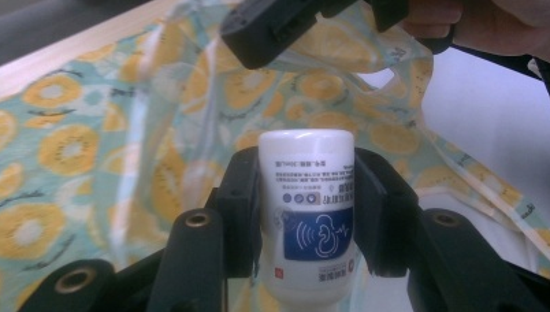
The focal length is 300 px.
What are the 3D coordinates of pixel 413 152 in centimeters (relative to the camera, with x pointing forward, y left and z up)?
(27.8, -13.1, 0.3)

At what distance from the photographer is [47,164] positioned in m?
0.246

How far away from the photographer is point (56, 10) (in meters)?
1.564

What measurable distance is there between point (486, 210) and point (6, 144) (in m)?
0.405

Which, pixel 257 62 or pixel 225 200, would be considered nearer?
pixel 225 200

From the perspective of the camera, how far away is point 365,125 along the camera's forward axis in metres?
0.305

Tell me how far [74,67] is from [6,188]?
0.143 metres

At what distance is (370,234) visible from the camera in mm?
74

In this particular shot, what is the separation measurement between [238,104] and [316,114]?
0.270 feet

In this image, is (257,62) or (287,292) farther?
(257,62)

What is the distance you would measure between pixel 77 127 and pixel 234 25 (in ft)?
0.680

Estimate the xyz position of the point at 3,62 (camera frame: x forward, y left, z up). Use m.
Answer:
(1.311, 1.204, 0.416)

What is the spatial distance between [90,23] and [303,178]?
1.882 meters

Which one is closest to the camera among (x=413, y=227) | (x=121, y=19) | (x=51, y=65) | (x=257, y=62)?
(x=413, y=227)

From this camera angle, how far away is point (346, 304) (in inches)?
8.02

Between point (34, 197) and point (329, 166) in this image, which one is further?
point (34, 197)

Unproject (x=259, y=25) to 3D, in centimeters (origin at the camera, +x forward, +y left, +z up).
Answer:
(13.8, 0.7, 6.1)

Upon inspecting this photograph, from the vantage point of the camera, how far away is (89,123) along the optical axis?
0.273m

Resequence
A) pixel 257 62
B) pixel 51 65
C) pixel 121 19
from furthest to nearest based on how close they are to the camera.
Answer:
pixel 121 19
pixel 51 65
pixel 257 62

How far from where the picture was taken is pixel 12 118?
0.258 meters

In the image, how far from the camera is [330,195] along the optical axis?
77mm

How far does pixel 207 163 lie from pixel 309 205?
0.205 m

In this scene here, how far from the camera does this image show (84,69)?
31.2cm
